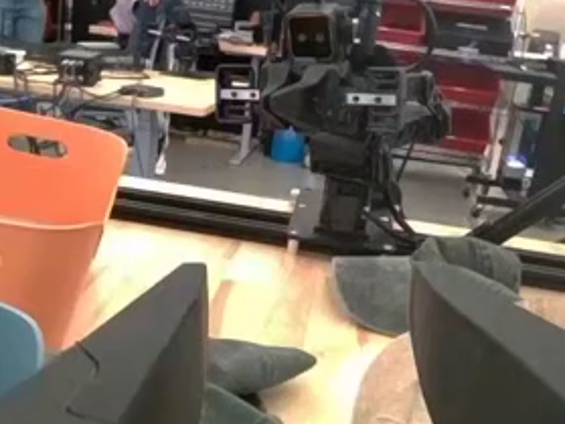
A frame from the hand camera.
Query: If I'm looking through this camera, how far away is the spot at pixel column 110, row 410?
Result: 2.4 in
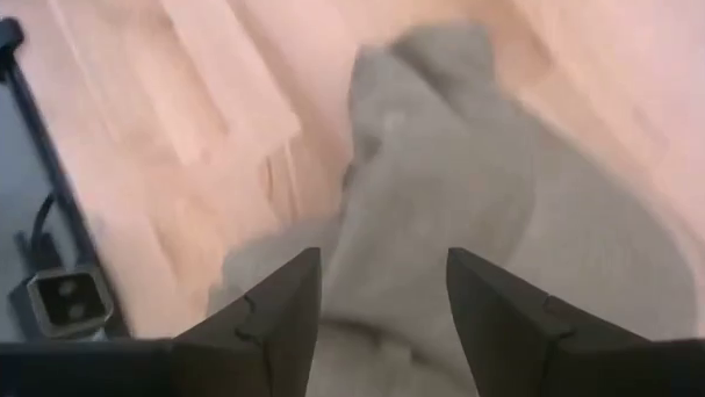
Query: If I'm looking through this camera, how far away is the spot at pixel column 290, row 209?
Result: 9.7 in
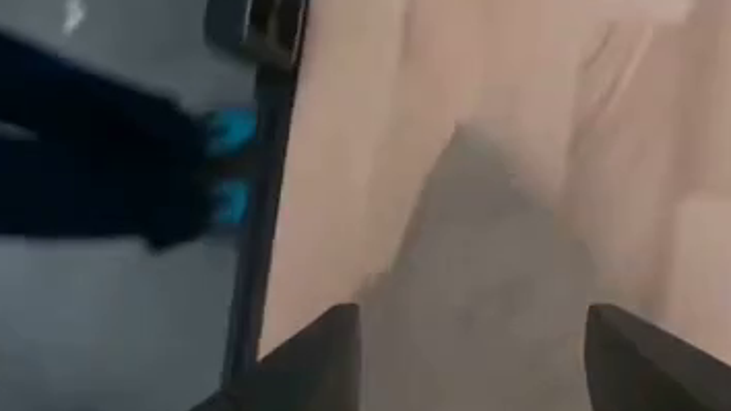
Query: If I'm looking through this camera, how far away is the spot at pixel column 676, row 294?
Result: 11.3 in
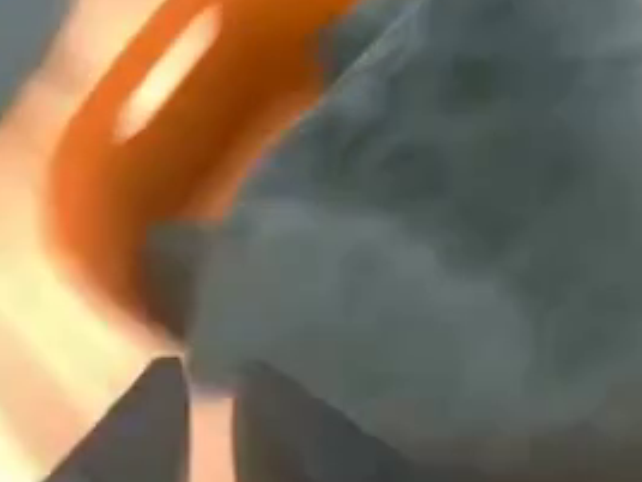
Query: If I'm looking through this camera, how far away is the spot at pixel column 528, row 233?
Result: 10.2 in
